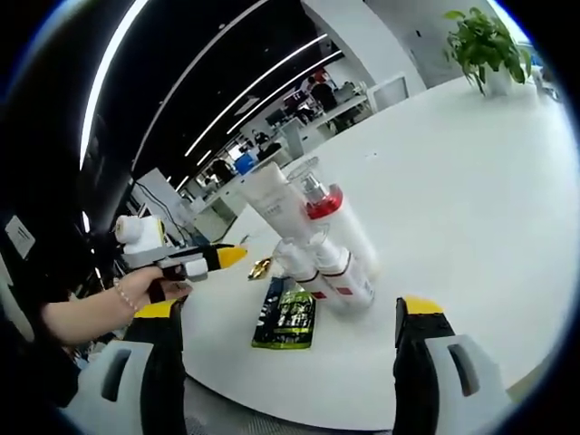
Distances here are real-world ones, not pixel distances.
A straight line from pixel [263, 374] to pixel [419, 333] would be 240 mm long.
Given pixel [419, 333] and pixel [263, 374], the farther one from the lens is pixel [263, 374].
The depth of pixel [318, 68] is 4136 mm.
